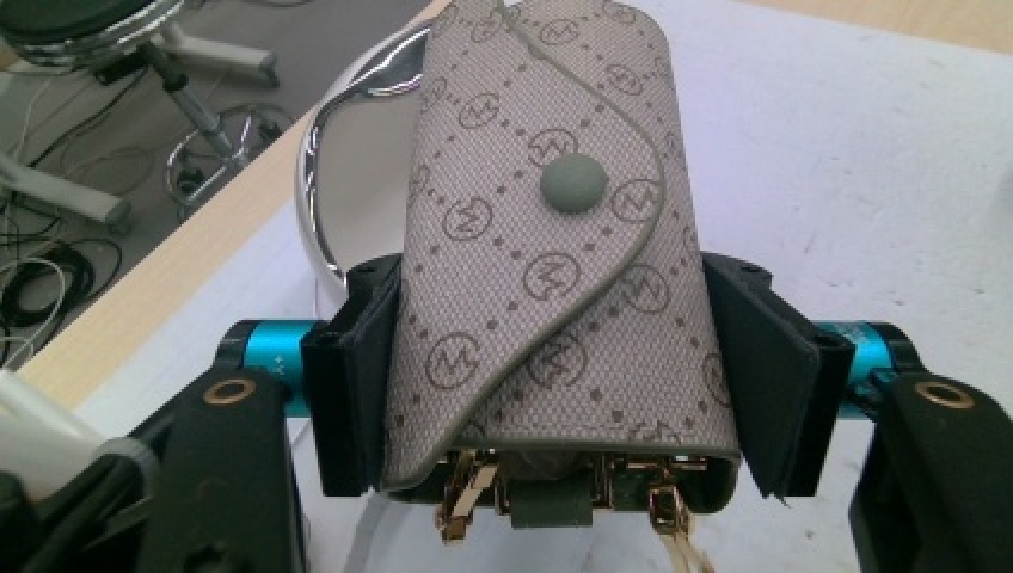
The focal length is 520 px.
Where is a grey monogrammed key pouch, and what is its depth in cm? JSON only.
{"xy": [557, 356], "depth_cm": 6.9}
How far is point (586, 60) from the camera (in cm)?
9.5
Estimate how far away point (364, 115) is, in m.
0.17
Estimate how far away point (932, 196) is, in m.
0.25
